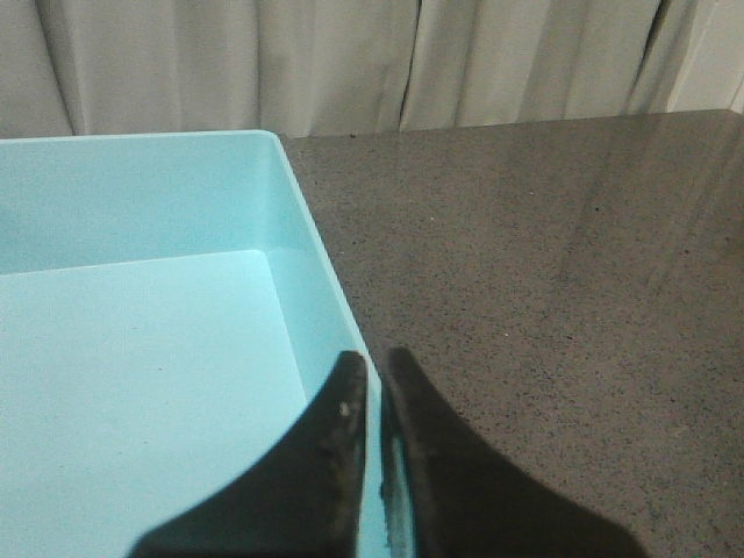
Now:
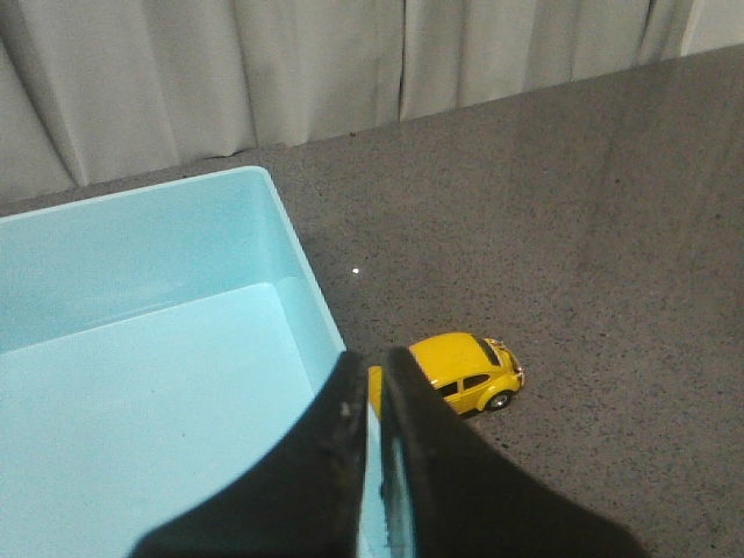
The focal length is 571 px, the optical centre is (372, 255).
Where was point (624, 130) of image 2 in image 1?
[608, 168]
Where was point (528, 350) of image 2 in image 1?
[498, 341]
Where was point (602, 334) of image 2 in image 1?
[569, 337]
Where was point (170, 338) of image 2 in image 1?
[154, 287]
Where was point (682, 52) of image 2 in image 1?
[669, 109]
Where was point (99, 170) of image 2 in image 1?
[102, 129]
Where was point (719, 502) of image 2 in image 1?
[663, 494]
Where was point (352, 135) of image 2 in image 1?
[352, 136]
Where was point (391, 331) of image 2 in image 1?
[370, 309]
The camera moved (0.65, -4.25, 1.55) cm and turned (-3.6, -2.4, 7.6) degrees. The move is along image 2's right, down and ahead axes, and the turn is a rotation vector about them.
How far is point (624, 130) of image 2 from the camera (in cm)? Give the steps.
Same point in image 1: (608, 168)
Lens distortion: small
Without the rotation = (608, 168) rotated by (3.6, 2.4, -7.6) degrees = (623, 96)
Shift in y = 96 - 130 = -34 px
Pixels from centre = 96 - 255 = -159 px
Depth = (focal length * move down - pixels from centre * move ahead) / shift = (571 * (-4.25) - (-159) * 1.55) / (-34) = (-2426.75 - (-246.45)) / (-34) = -2180.3 / (-34) = 64.1 cm
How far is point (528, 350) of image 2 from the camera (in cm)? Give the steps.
Same point in image 1: (498, 341)
Lens distortion: small
Without the rotation = (498, 341) rotated by (3.6, 2.4, -7.6) degrees = (530, 286)
Shift in y = 286 - 350 = -64 px
Pixels from centre = 286 - 255 = 31 px
Depth = (focal length * move down - pixels from centre * move ahead) / shift = (571 * (-4.25) - 31 * 1.55) / (-64) = (-2426.75 - 48.05) / (-64) = -2474.8 / (-64) = 38.7 cm
